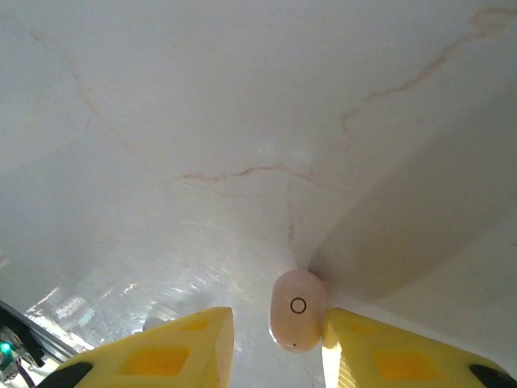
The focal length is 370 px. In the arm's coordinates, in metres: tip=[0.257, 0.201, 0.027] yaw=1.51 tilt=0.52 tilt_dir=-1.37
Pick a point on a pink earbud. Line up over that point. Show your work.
Pink earbud: pixel (298, 300)
Where the gripper would land: (278, 323)
Error right in the image ≈ 0.004 m
Error up in the image ≈ 0.005 m
Image right, in the arm's axes = (cos(yaw), sin(yaw)) = (cos(1.51), sin(1.51)) = (0.061, 0.998)
Image up, in the arm's axes = (-sin(yaw), cos(yaw)) = (-0.998, 0.061)
Move = error right × image right + error up × image up = 0.004 × (0.061, 0.998) + 0.005 × (-0.998, 0.061) = (-0.005, 0.004) m
Goal = tip + move = (0.257, 0.201) + (-0.005, 0.004) = (0.252, 0.205) m
Length of the move = √((-0.005)² + 0.004²) = 0.006 m
Lined up before moving (within 0.02 m)? 0.006 < 0.02, so yes
